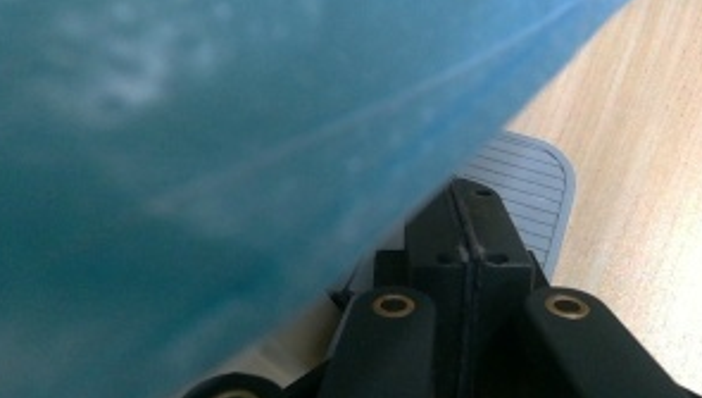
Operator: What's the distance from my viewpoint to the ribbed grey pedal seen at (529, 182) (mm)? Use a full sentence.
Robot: The distance from the camera to the ribbed grey pedal seen at (529, 182) is 128mm.
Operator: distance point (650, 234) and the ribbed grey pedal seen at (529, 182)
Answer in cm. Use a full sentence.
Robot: The distance of point (650, 234) from the ribbed grey pedal seen at (529, 182) is about 3.1cm.
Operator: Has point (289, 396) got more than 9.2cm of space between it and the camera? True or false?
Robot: False
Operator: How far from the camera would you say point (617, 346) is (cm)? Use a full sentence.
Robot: In this image, the depth of point (617, 346) is roughly 5.9cm.
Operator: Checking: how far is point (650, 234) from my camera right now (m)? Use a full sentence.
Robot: The distance between the lens and point (650, 234) is 0.115m.
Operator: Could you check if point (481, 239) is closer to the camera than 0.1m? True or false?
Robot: True
